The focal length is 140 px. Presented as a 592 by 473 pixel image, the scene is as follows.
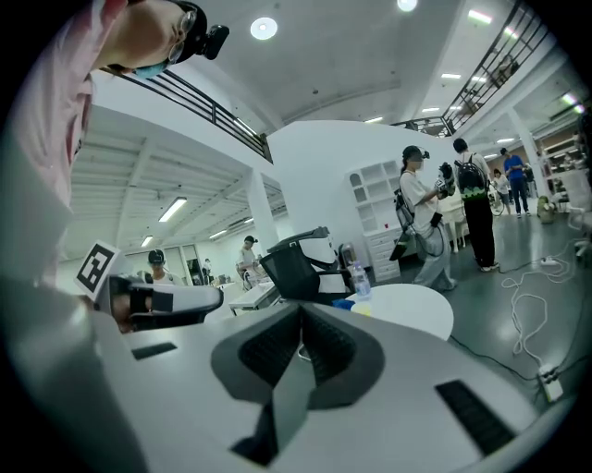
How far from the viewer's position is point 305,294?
1143mm

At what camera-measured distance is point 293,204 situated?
9.282ft

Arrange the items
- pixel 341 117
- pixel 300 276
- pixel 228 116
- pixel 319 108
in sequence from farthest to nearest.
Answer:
pixel 341 117 → pixel 319 108 → pixel 228 116 → pixel 300 276

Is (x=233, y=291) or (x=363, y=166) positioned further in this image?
(x=233, y=291)

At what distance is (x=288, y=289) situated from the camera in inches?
39.90

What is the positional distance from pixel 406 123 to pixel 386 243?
4588 millimetres

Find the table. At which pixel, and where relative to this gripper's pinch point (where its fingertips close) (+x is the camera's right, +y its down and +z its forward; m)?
(412, 306), offset (0.430, 0.222, 0.310)

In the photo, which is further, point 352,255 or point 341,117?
point 341,117

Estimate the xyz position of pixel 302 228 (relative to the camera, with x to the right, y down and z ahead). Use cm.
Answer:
(0.0, -12.8, 281.2)

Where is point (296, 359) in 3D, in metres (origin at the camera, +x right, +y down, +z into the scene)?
(-0.049, 1.099, 0.978)

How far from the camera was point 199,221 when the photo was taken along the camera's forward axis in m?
3.917

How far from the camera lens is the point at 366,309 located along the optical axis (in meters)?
0.419

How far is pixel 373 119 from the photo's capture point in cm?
517.9

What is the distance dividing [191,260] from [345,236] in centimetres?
581.5

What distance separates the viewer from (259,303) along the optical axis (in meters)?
1.431

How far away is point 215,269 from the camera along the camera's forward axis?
5.094 meters

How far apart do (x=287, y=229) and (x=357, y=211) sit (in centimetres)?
315.4

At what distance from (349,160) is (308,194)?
3.396 feet
